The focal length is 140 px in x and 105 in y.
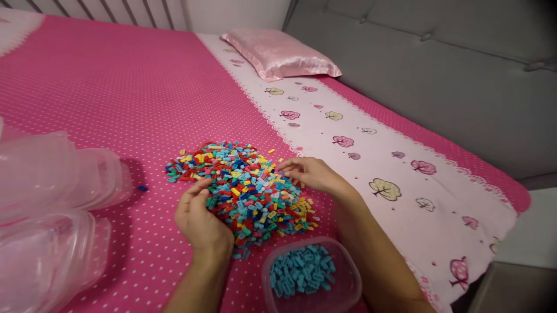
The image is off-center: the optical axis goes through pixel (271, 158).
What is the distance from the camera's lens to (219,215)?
0.756 feet

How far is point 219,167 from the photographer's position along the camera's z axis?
268mm

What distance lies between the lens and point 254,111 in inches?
18.60

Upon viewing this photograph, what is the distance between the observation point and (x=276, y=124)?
447 millimetres

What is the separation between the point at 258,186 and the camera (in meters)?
0.235

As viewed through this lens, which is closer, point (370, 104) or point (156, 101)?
point (156, 101)

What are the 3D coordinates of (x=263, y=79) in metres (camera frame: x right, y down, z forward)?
(-0.039, -0.510, 0.665)

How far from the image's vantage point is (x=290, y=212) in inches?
9.39

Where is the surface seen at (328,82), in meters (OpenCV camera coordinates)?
(0.315, -0.557, 0.759)

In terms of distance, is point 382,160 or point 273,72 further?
point 273,72

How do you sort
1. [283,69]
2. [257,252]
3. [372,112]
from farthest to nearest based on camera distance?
1. [283,69]
2. [372,112]
3. [257,252]

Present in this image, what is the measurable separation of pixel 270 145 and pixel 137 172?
0.284 meters

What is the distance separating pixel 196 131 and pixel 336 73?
2.961ft

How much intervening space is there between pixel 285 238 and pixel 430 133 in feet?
2.490

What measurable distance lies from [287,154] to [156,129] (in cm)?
33.6

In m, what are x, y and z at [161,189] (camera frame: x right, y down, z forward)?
(-0.200, 0.074, 0.248)

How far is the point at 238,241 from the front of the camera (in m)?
0.204

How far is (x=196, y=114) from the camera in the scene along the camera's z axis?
1.318 ft

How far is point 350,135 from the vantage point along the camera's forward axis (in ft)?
1.588

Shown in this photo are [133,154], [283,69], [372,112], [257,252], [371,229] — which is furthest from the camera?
[283,69]

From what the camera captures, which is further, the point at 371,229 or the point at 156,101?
the point at 156,101

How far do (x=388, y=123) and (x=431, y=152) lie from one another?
20.8cm

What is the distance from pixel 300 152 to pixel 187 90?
0.480 metres
